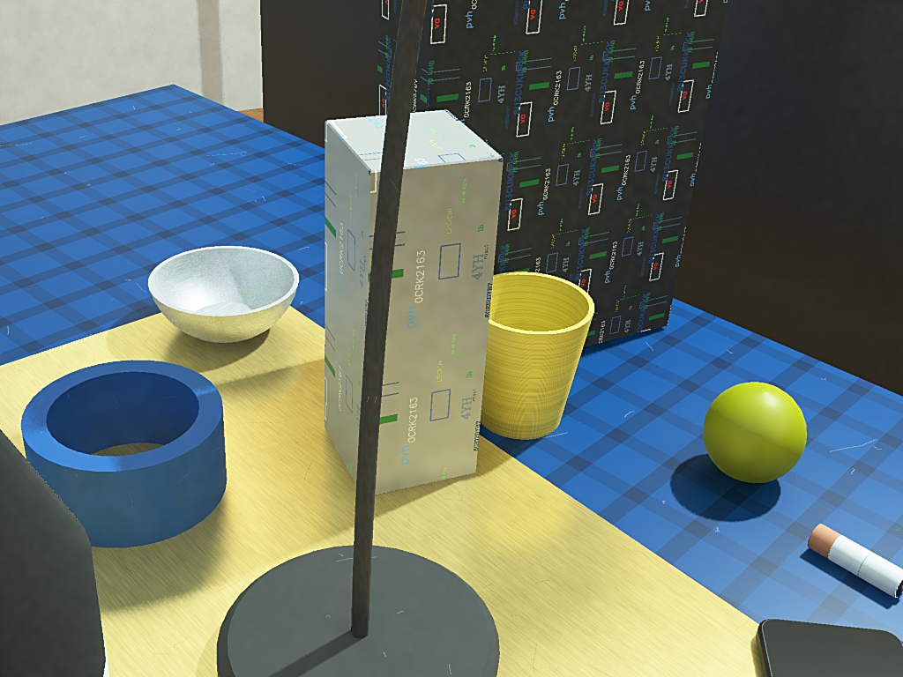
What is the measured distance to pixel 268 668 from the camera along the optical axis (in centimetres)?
47.7

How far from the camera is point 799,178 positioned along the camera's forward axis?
0.864 meters

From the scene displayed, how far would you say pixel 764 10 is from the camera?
2.739 feet

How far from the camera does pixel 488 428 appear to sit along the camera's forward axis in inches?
26.37

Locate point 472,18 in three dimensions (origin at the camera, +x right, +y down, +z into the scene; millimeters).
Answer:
(11, -167, 589)

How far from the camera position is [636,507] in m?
0.616

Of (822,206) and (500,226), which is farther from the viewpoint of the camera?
(822,206)

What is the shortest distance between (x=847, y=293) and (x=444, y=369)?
1.397 feet

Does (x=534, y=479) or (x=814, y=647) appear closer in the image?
(x=814, y=647)

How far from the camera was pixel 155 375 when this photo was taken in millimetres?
611

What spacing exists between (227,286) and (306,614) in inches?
12.77

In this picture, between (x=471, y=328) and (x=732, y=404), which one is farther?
(x=732, y=404)

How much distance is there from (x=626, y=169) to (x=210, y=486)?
31.6 centimetres

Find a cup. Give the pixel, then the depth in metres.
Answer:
[532,359], 0.625 metres

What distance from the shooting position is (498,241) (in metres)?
0.671

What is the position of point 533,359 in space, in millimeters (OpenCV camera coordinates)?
(46, 12, 625)

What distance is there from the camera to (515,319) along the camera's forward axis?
2.246ft

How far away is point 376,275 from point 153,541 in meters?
0.237
